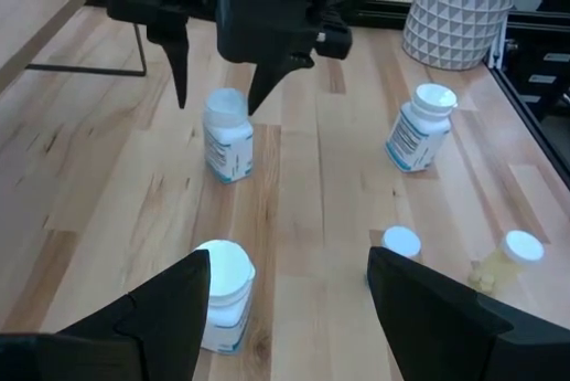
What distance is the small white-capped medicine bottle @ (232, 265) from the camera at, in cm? approximately 21.5 cm
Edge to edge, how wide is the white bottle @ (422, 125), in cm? approximately 5.1 cm
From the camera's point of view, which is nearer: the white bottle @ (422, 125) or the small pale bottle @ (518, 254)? the small pale bottle
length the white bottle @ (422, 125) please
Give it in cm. approximately 9.2 cm
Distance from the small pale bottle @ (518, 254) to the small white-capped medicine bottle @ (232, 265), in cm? approximately 21.1 cm
